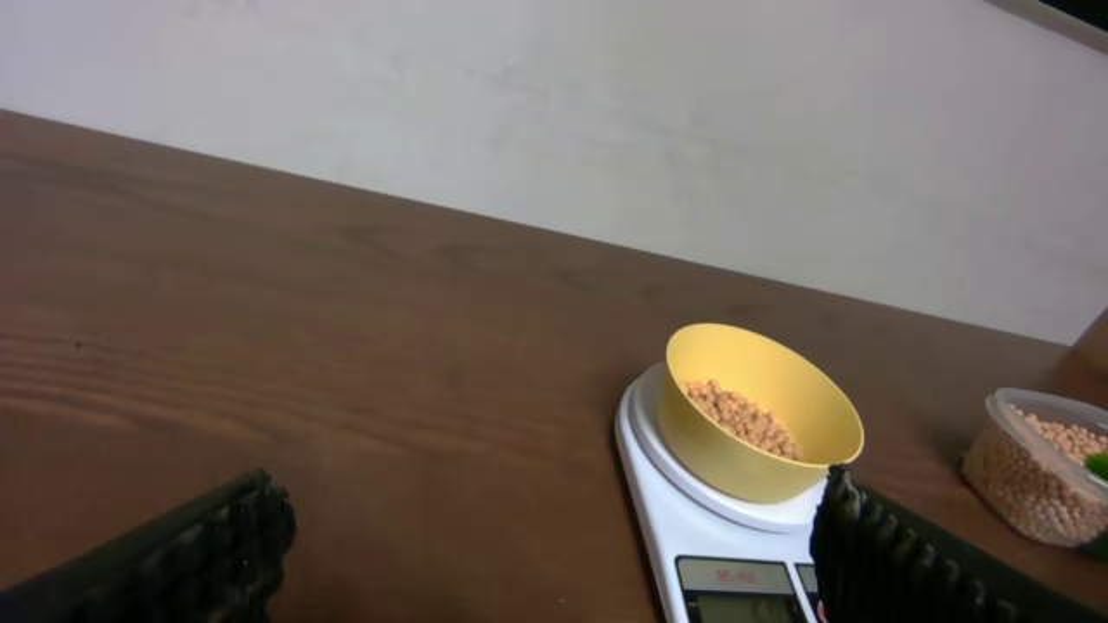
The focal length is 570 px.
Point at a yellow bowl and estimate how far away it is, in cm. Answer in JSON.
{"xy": [714, 352], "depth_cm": 36.9}
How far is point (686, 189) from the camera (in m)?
0.630
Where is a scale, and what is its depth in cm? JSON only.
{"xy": [733, 568], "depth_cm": 28.5}
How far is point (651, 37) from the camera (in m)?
0.538
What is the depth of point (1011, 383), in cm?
68.3
